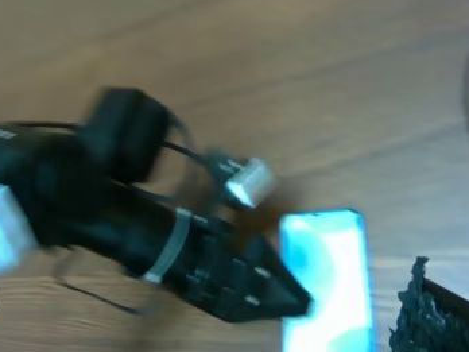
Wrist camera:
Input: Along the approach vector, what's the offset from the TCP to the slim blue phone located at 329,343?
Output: 0.197 metres from the fingertips.
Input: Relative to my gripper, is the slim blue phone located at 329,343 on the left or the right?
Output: Hmm, right.
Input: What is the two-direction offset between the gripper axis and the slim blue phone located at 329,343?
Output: The gripper should go 0.116 metres right and 0.243 metres down.
